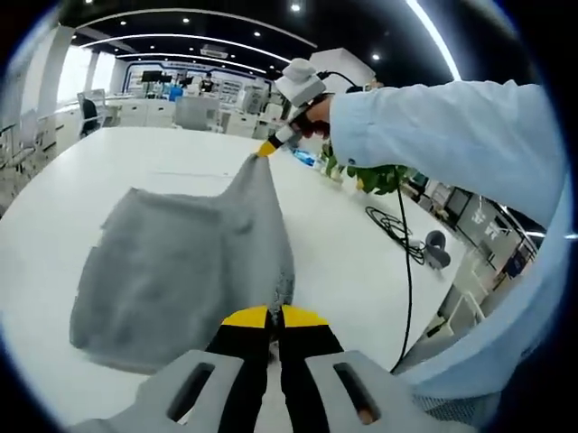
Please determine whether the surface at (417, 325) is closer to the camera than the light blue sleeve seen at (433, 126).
no

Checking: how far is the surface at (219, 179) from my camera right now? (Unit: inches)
19.9in

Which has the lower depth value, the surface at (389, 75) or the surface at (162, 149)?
the surface at (162, 149)

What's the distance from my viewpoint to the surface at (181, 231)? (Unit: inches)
11.6in

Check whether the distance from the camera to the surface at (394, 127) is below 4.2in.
no

